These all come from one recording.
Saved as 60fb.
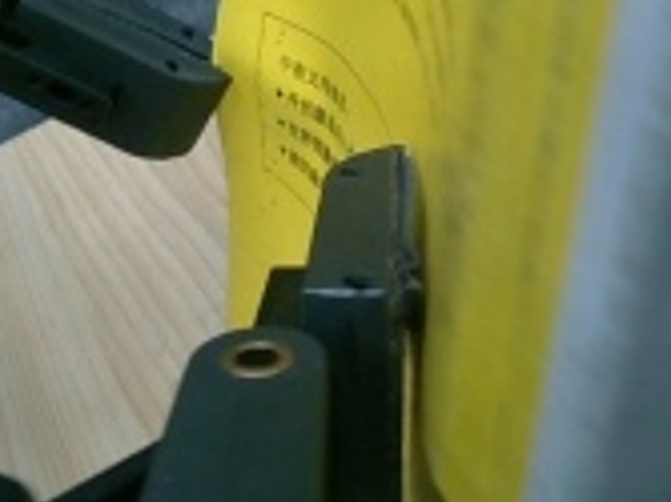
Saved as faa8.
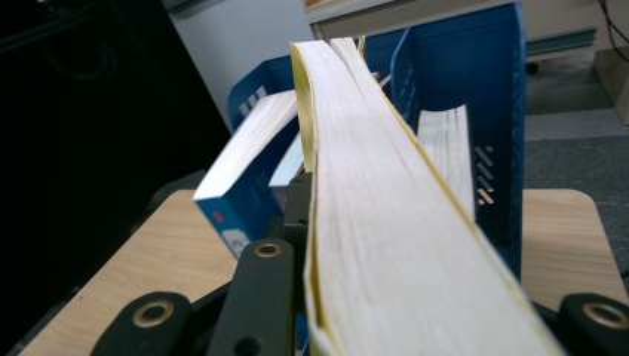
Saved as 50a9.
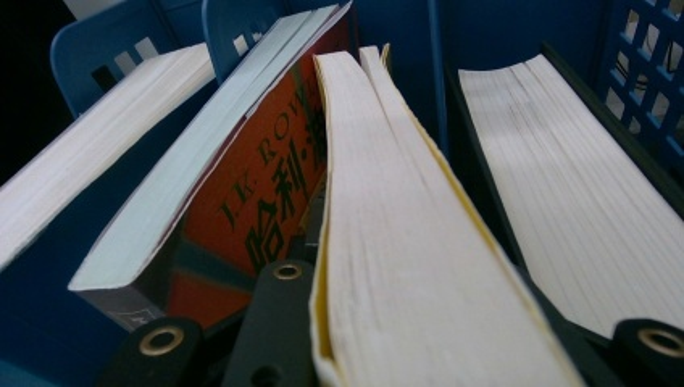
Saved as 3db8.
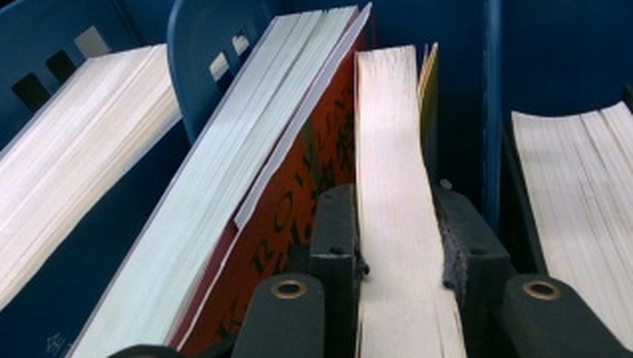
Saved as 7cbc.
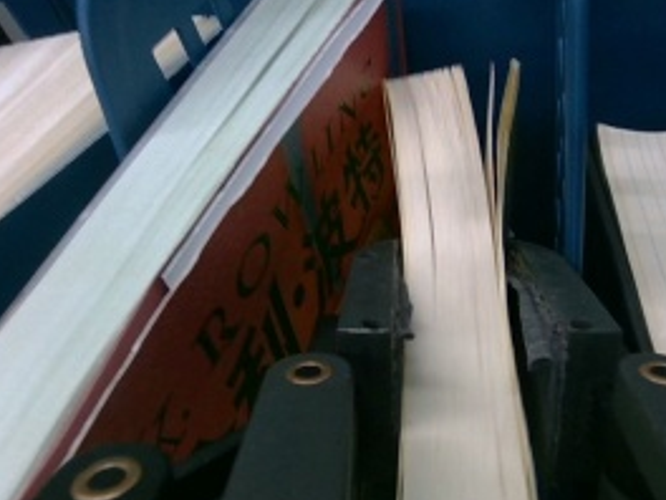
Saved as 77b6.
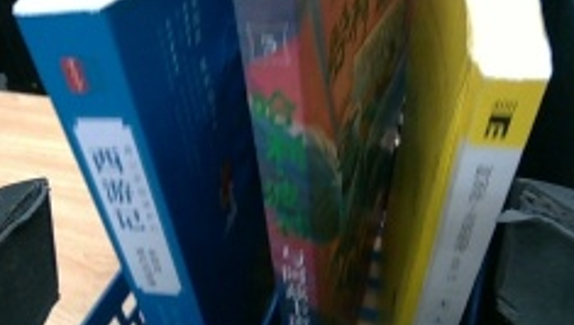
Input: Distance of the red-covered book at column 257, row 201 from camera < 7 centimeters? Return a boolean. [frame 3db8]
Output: false
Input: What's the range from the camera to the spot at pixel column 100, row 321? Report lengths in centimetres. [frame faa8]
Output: 52.5 centimeters
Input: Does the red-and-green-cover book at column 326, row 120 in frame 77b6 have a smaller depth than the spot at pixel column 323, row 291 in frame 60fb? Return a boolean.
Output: false
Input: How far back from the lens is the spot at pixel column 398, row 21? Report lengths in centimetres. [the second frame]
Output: 130.0 centimeters
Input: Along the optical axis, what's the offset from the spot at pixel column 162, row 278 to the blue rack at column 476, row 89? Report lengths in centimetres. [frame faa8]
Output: -25.9 centimeters
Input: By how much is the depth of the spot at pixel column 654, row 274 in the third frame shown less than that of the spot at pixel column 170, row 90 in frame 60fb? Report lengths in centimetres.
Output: 8.7 centimeters
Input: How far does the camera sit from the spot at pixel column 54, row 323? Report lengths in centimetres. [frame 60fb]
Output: 32.5 centimeters
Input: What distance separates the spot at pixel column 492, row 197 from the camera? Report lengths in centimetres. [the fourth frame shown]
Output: 8.9 centimeters
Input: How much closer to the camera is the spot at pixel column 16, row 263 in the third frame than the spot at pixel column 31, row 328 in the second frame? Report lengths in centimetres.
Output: 120.2 centimeters
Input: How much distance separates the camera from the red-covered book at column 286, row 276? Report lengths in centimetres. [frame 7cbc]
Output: 10.5 centimeters
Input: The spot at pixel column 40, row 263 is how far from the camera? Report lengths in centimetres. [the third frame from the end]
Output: 10.2 centimeters
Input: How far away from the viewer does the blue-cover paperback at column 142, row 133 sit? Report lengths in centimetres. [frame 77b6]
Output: 15.4 centimeters
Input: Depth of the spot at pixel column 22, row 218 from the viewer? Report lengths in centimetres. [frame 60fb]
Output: 36.3 centimeters
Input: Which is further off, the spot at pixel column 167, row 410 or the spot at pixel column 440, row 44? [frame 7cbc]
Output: the spot at pixel column 440, row 44
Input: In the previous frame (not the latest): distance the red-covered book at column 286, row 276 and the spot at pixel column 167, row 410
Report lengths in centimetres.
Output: 3.7 centimeters
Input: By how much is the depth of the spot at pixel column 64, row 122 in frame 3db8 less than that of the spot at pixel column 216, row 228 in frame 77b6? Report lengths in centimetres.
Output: 6.9 centimeters
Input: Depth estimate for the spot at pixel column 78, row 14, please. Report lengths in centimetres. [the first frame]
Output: 15.8 centimeters
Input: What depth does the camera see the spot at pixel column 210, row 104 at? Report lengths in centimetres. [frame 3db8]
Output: 13.4 centimeters
